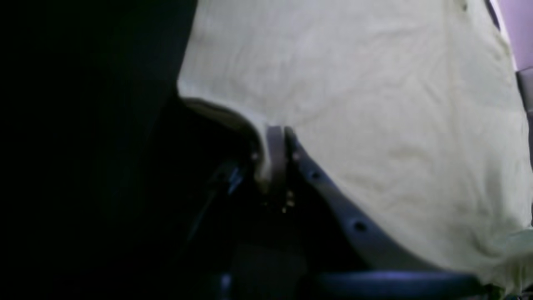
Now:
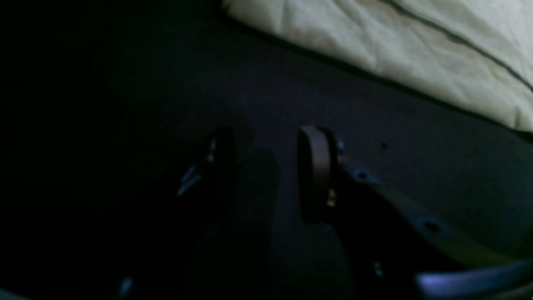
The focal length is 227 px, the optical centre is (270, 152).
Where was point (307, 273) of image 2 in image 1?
[241, 277]
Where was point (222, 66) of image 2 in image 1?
[176, 122]
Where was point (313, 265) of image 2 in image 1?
[247, 271]
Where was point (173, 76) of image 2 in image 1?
[138, 131]
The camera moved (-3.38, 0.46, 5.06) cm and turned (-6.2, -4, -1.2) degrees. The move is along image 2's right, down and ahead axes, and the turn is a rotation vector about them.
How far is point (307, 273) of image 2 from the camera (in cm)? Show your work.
Same point in image 1: (241, 277)
Lens distortion: small
Without the rotation = (241, 277) rotated by (6.2, 4, 1.2) degrees = (256, 246)
Parallax in x = 256 - 307 = -51 px
Pixels from centre = 256 - 270 = -14 px
Depth = (focal length · move right - pixels from centre · move ahead) / parallax = (227 · (-3.38) - (-14) · 5.06) / (-51) = (-767.26 - (-70.84)) / (-51) = -696.42 / (-51) = 13.7 cm
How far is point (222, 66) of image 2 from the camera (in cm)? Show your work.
Same point in image 1: (176, 122)
Lens distortion: small
Without the rotation = (176, 122) rotated by (6.2, 4, 1.2) degrees = (193, 96)
Parallax in y = 96 - 66 = 30 px
Pixels from centre = 96 - 152 = -56 px
Depth = (focal length · move down - pixels from centre · move ahead) / parallax = (227 · 0.46 - (-56) · 5.06) / 30 = (104.42 - (-283.36)) / 30 = 387.78 / 30 = 12.9 cm
